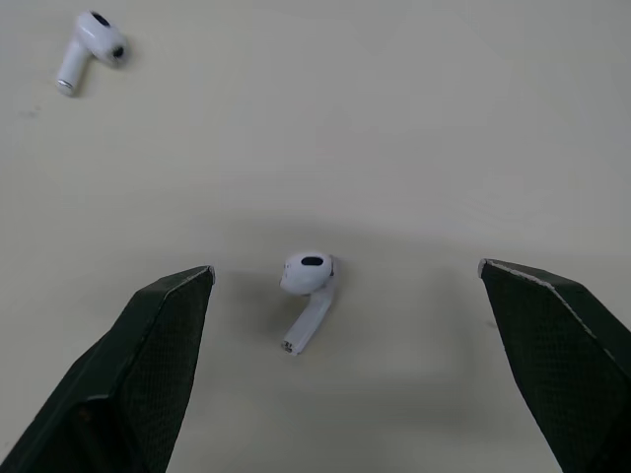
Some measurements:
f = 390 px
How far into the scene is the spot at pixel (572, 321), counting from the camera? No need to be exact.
3 in from the camera.
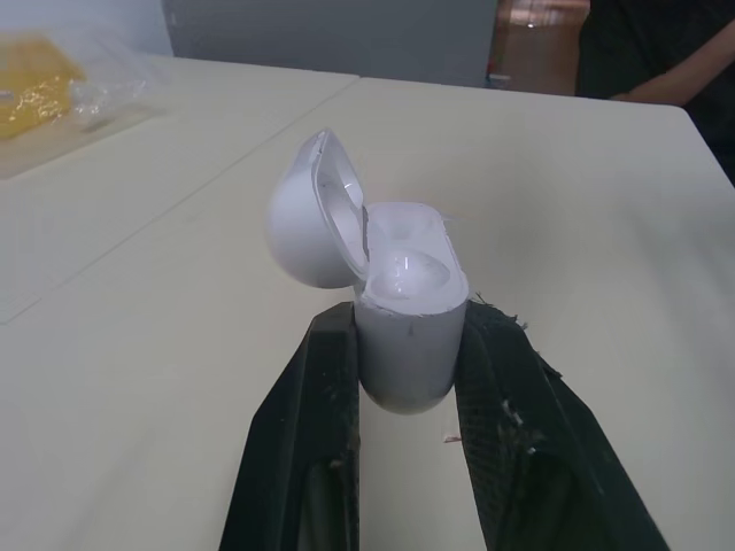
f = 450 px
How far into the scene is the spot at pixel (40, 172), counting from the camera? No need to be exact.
15 in from the camera.
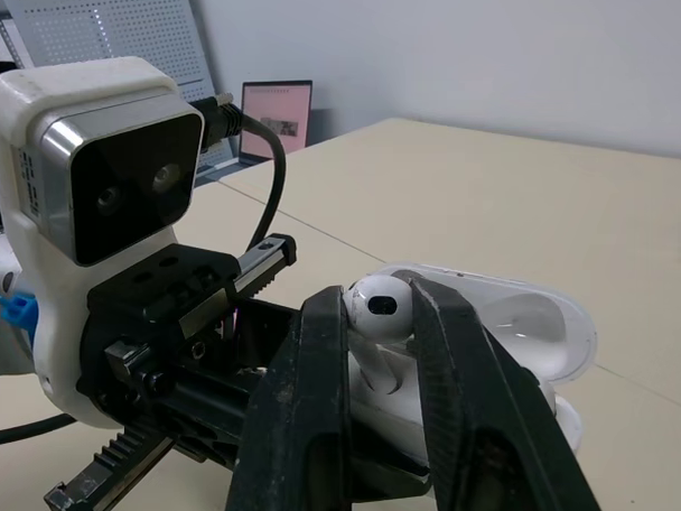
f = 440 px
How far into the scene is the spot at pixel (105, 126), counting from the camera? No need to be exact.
4 in from the camera.
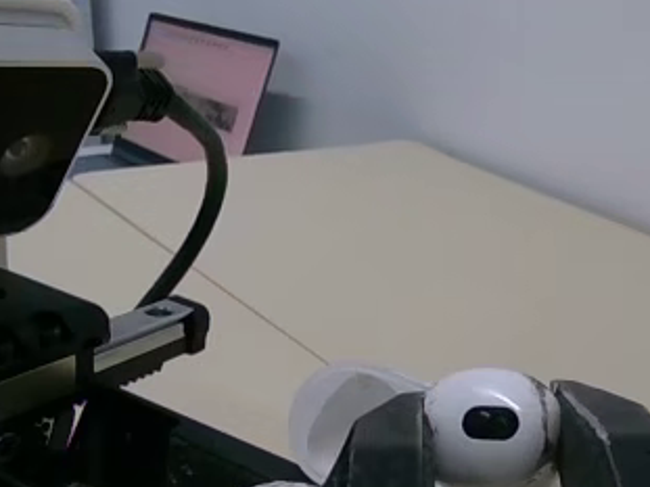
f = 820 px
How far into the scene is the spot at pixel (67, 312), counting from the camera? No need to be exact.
6 in from the camera.
